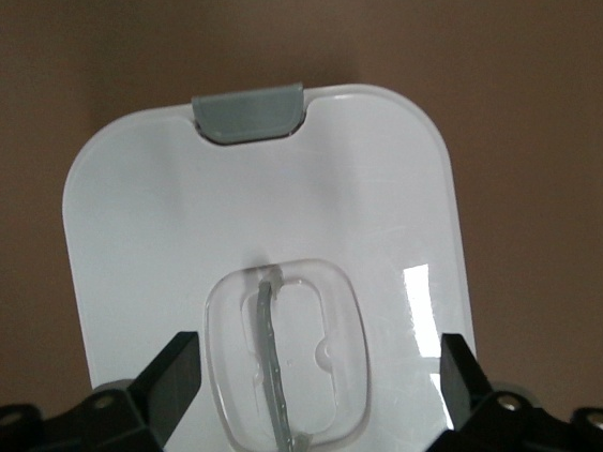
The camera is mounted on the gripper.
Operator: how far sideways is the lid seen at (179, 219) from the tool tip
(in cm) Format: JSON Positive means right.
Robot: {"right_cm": -8.7}
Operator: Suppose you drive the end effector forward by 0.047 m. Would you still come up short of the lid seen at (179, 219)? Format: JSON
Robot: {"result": true}
